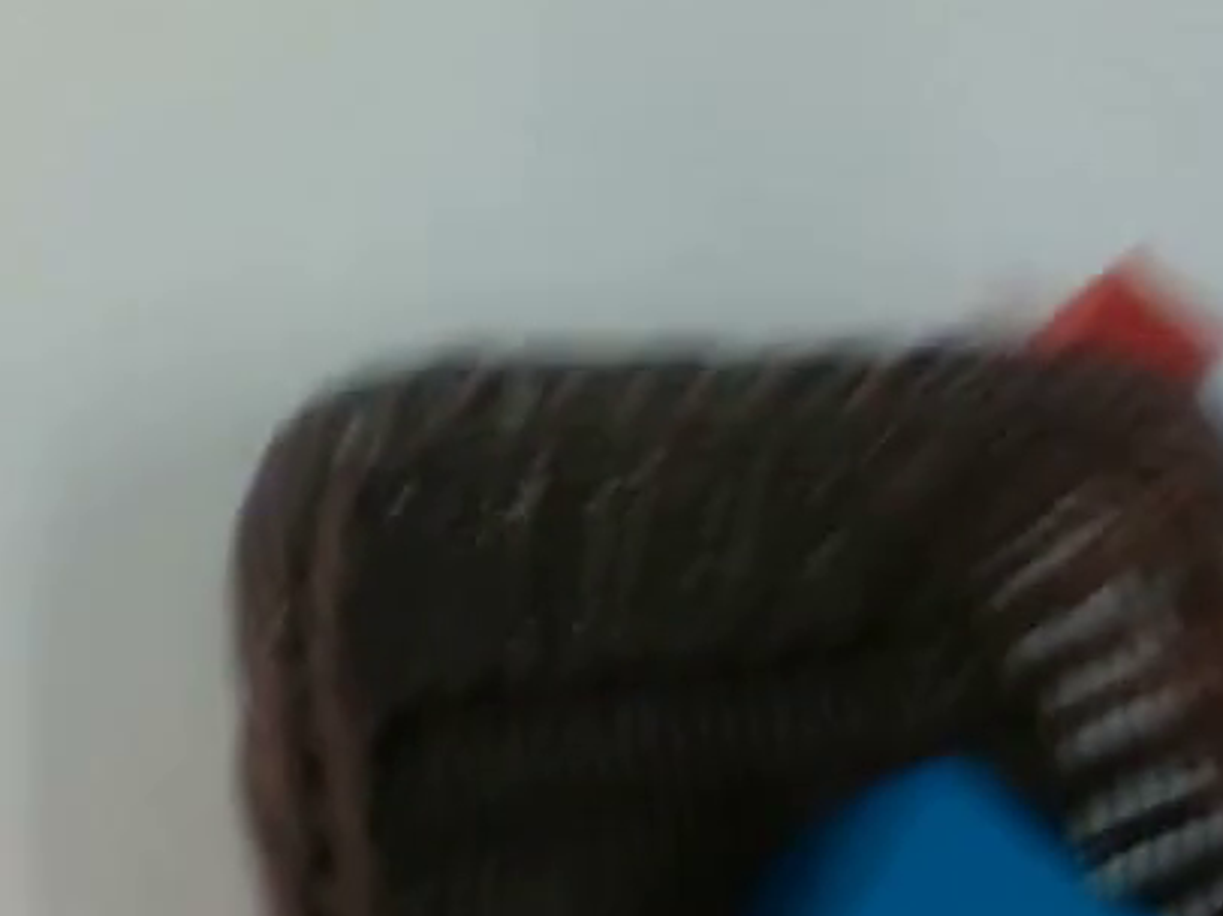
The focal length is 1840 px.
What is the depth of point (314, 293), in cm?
36.5
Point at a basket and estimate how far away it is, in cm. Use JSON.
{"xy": [588, 622], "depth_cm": 34.2}
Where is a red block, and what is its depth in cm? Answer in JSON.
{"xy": [1122, 314], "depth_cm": 39.3}
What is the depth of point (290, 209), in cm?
36.9
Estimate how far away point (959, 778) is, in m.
0.303
